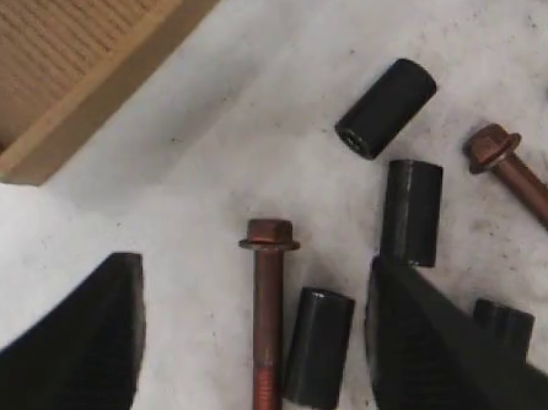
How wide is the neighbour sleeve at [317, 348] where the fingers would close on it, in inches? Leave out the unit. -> 0.7
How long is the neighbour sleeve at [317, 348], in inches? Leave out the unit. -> 1.4
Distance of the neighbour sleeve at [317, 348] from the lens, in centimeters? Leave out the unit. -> 18.9
